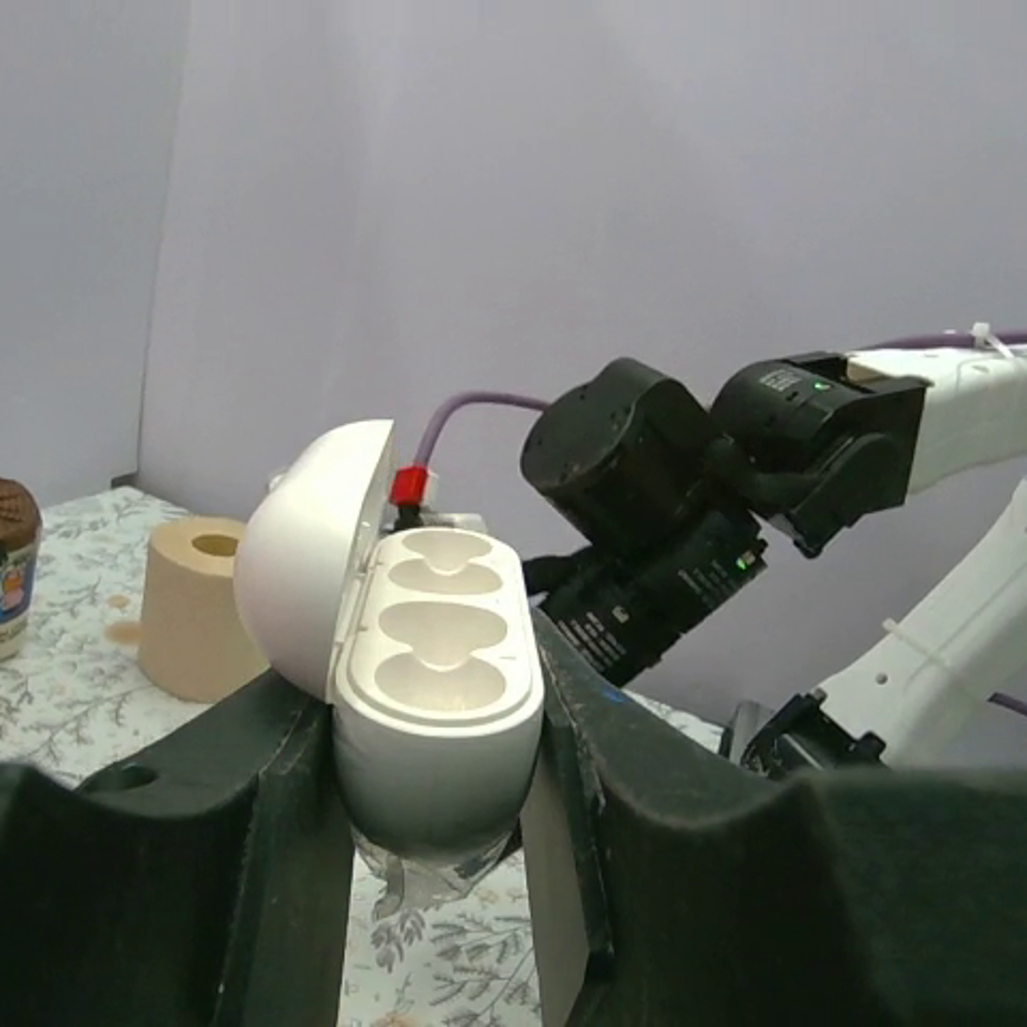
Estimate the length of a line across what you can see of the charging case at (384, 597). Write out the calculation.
True size ≈ 5.3 cm
Endpoints: (305, 453), (510, 826)
Size in the image = √((510 − 305)² + (826 − 453)²) = 426 px
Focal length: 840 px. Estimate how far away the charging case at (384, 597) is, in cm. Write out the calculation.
Distance = focal length × true size / size in the image = 840 × 5.3 / 426 = 10.5 cm
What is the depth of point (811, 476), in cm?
34.9
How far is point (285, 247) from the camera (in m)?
0.880
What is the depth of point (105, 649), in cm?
66.4
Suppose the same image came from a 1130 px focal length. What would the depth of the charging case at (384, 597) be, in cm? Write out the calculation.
Distance = focal length × true size / size in the image = 1130 × 5.3 / 426 = 14.1 cm
